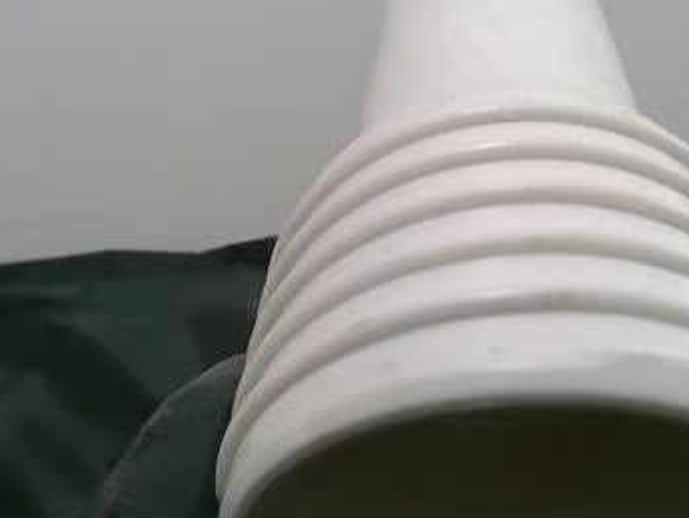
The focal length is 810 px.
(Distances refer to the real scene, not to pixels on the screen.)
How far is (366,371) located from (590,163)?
24 millimetres

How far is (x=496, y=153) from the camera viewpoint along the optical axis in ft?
0.202

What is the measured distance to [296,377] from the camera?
0.058 meters

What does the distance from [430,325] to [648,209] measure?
0.75 inches

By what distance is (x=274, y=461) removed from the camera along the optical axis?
5.7 centimetres

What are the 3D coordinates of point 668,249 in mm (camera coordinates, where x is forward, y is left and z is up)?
(55, -23, 1)

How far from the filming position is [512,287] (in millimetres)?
52

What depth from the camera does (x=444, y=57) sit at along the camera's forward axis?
0.084 meters

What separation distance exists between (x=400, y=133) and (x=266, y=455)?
27 mm

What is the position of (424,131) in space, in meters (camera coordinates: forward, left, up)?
(0.065, -0.006, 0.010)

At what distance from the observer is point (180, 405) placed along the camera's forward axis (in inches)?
2.88

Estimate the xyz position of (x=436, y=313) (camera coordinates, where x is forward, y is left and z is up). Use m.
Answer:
(0.053, -0.006, -0.003)

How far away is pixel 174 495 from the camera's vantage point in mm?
63

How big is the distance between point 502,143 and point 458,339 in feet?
0.058

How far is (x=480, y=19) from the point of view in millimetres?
89

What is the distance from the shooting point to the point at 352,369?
55 mm
